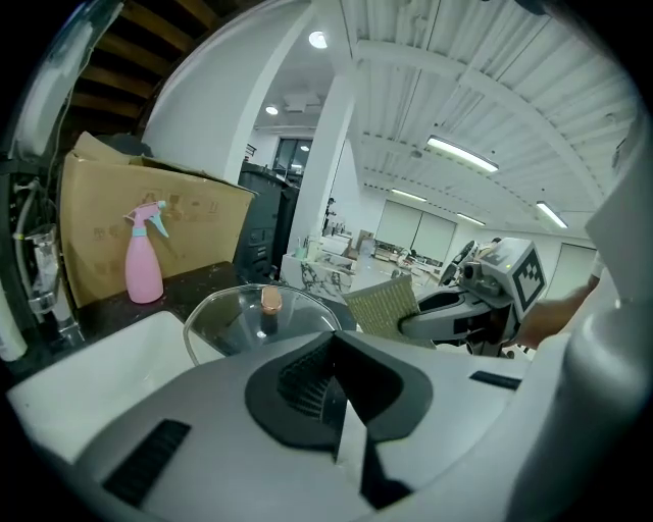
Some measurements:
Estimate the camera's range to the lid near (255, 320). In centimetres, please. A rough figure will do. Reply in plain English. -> 29 centimetres or so.
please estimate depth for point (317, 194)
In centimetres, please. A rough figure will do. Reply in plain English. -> Maybe 136 centimetres.
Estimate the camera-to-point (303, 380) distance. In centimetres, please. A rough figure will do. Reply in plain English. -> Its depth is about 7 centimetres.
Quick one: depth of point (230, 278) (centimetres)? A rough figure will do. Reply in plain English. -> Estimated at 42 centimetres.
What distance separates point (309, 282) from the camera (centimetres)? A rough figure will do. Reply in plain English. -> I'd say 94 centimetres.
